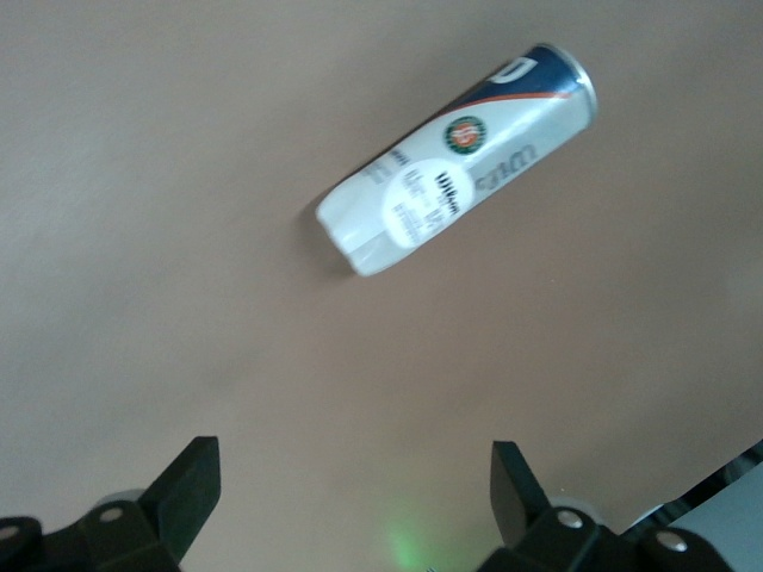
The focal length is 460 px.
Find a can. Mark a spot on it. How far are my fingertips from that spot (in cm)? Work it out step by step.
Where the fingertips would meet: pixel (356, 465), depth ≈ 16.4 cm
Can: pixel (531, 106), depth ≈ 32.0 cm
Forward = object depth - fingertip depth = 32.0 - 16.4 = 15.6 cm
Right of the fingertips ≈ 11.2 cm
Down from the fingertips ≈ -19.1 cm
Total distance = √(forward² + right² + down²) = √(15.6² + 11.2² + (-19.1)²) = 27.1 cm
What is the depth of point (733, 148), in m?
0.471
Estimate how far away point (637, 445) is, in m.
0.633
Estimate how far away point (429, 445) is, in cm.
52.7
